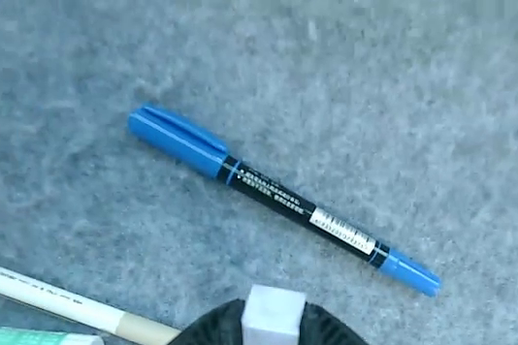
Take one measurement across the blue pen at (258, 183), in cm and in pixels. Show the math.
Actual span: about 14.2 cm
Edge pixels: (133, 112), (439, 285)
Apparent span = sqrt((439 - 133)^2 + (285 - 112)^2) = 352 px
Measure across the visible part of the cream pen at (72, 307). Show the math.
Actual span: about 1.1 cm
Edge pixels: (69, 318), (77, 295)
Apparent span = sqrt((77 - 69)^2 + (318 - 295)^2) = 24 px
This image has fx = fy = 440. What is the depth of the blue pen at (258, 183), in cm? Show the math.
Distance from the camera = focal length * actual span / apparent span = 440 * 14.2 / 352 = 17.8 cm
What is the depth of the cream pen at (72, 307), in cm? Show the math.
Distance from the camera = focal length * actual span / apparent span = 440 * 1.1 / 24 = 20.2 cm
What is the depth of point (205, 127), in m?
0.181
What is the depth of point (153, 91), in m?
0.180
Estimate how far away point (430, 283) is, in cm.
18.1
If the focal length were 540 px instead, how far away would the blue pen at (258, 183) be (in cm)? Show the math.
Distance from the camera = focal length * actual span / apparent span = 540 * 14.2 / 352 = 21.8 cm
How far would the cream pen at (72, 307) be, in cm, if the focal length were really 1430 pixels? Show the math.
Distance from the camera = focal length * actual span / apparent span = 1430 * 1.1 / 24 = 65.5 cm
